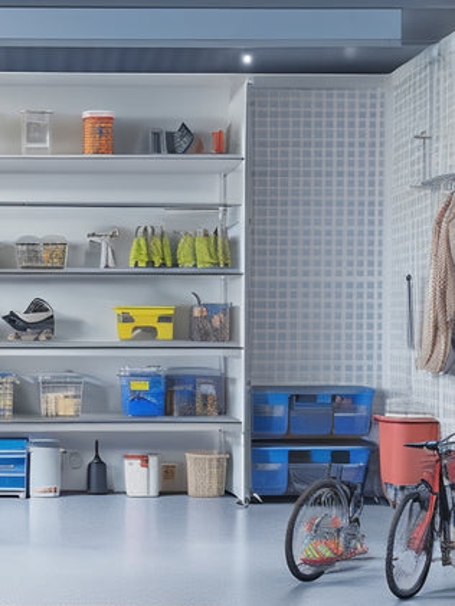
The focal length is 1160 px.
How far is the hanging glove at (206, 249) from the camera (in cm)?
889.8
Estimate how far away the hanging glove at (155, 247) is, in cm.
897.7
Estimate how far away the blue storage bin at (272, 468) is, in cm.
878.9
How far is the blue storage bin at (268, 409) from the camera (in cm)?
885.2
